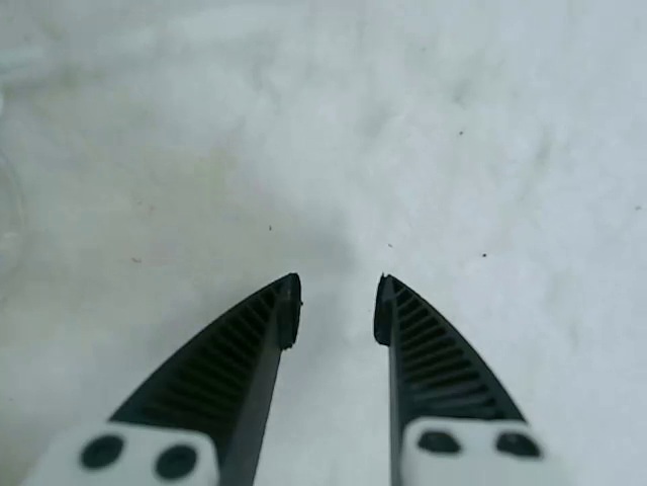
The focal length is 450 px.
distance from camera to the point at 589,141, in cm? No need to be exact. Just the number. 20
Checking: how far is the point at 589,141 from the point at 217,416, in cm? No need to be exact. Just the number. 19
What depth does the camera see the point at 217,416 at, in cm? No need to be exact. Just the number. 9
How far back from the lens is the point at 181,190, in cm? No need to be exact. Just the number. 17
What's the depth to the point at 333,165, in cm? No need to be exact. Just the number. 18
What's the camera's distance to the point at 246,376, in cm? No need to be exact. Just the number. 10
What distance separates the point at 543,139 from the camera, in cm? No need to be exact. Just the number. 19
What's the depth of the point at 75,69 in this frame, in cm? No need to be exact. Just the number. 16
